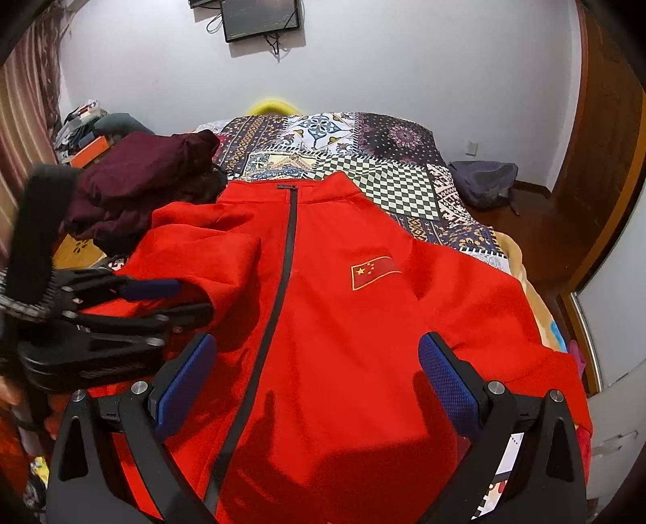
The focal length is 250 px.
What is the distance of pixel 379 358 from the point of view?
0.548ft

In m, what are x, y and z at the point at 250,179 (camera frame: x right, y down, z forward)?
(-0.131, -0.176, 0.462)

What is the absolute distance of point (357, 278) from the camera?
256mm

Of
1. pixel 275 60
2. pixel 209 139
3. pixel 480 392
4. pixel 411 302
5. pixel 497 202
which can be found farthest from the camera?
pixel 497 202

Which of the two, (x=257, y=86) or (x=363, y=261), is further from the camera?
(x=257, y=86)

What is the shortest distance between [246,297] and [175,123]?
5.039 feet

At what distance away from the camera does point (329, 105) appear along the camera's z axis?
3.737ft

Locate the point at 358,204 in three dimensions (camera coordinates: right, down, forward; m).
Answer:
(0.064, -0.096, 0.366)

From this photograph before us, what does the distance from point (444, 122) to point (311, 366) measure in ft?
4.944

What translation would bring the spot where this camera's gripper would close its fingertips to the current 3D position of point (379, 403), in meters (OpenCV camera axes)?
(0.039, 0.051, 0.011)

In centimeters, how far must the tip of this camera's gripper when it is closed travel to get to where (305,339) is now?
8.1

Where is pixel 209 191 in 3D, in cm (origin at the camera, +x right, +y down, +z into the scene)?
(-18.6, -13.3, 39.3)

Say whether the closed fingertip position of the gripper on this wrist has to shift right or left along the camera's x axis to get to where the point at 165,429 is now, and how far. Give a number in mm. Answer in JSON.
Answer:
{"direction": "left", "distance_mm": 50}

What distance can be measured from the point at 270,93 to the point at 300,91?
16.7 cm

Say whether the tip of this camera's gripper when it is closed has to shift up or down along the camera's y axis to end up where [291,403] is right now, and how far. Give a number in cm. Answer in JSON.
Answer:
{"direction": "down", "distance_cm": 5.9}

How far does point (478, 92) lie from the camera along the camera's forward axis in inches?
36.00

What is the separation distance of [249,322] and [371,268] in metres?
0.134

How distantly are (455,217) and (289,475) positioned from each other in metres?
0.470

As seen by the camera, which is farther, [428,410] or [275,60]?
[275,60]

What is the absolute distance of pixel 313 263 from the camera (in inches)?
11.49

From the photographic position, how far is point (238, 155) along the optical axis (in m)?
0.551

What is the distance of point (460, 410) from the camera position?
0.066 m

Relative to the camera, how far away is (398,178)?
1.606 feet

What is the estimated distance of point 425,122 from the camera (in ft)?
3.752

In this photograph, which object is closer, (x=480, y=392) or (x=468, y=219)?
(x=480, y=392)

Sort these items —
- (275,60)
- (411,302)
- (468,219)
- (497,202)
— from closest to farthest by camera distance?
(411,302)
(468,219)
(275,60)
(497,202)

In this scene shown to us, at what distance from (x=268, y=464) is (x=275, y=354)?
0.095 m
